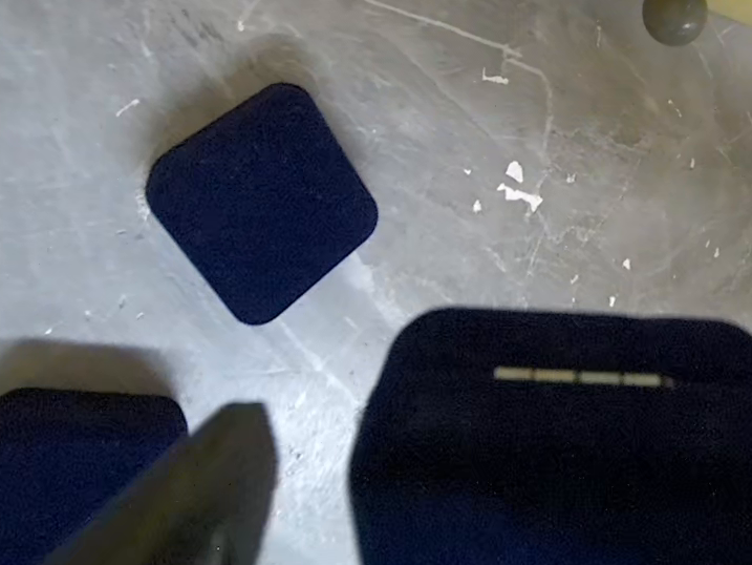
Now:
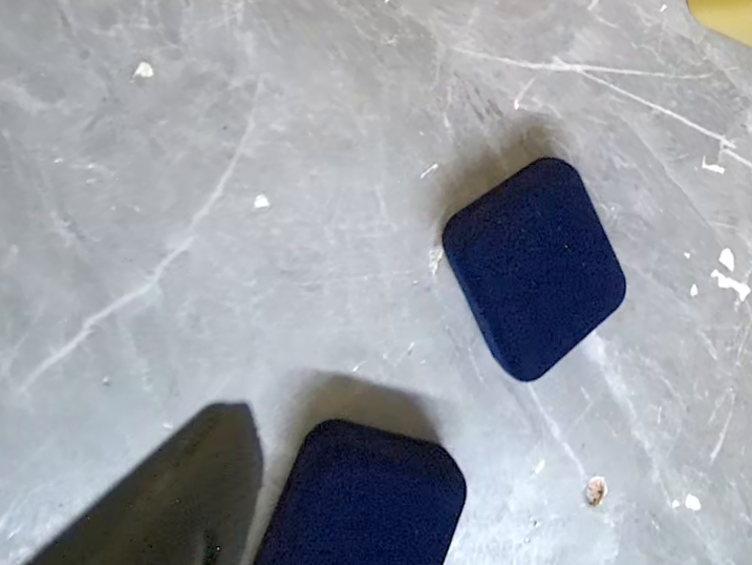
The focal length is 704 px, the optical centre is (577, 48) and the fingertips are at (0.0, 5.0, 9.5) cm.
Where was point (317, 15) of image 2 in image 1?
out of view
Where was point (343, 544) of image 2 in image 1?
[37, 518]
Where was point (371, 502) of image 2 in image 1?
[71, 468]
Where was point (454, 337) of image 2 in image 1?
[179, 284]
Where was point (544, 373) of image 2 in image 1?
[282, 313]
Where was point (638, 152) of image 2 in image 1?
[402, 69]
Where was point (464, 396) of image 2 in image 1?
[198, 343]
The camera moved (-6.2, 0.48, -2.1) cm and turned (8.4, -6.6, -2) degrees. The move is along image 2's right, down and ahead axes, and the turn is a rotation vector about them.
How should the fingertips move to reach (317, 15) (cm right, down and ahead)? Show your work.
Match in image 1: out of view, so can't triangulate
Depth by eye ≈ 23.1 cm
Right of the camera = (x − centre x) × depth ÷ focal length = (317 − 577) × 23.1 ÷ 704 = -8.5 cm
Down from the camera = (y − centre y) × depth ÷ focal length = (15 − 48) × 23.1 ÷ 704 = -1.1 cm
From the fingertips = (right, down, depth) − fingertips = (-8.5, -1.1, 23.1) − (0.0, 5.0, 9.5) = (-8.5, -6.1, 13.6) cm
Between the fingers? no
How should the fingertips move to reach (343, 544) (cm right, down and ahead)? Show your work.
Match in image 1: (37, 518)
Lens distortion: small
Corrected for the turn = (37, 518) rotated by (-8.4, 6.6, 2) degrees = (88, 616)
Shift in x = 88 − 343 = -255 px
Pixels from centre = 88 − 577 = -489 px
Depth = (focal length × move right − pixels from centre × move ahead) ÷ shift = (704 × (-6.2) − (-489) × (-2.1)) ÷ (-255) = (-4364.8 − 1026.9) ÷ (-255) = -5391.7 ÷ (-255) = 21.1 cm
Right of the camera ≈ -7.0 cm
Down from the camera ≈ 13.9 cm
From the fingertips = (right, down, depth) − fingertips = (-7.0, 13.9, 21.1) − (0.0, 5.0, 9.5) = (-7.0, 8.9, 11.6) cm
Between the fingers? no
